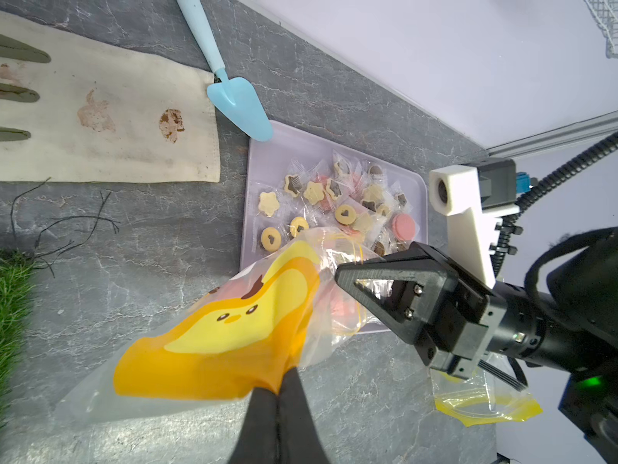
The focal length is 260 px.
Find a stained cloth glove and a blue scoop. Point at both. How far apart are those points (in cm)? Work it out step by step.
Stained cloth glove: pixel (38, 102), depth ≈ 23.6 cm
Blue scoop: pixel (233, 95), depth ≈ 33.4 cm
Gap across the image ≈ 17.2 cm
Depth gap = 33.4 − 23.6 = 9.8 cm
Distance = √(gap across the image² + depth gap²) = √(17.2² + 9.8²) = 19.8 cm
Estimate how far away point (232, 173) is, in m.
0.33
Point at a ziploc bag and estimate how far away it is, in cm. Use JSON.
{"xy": [481, 400], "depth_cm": 44.2}
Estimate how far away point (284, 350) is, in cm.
9.4
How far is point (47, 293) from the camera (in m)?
0.24
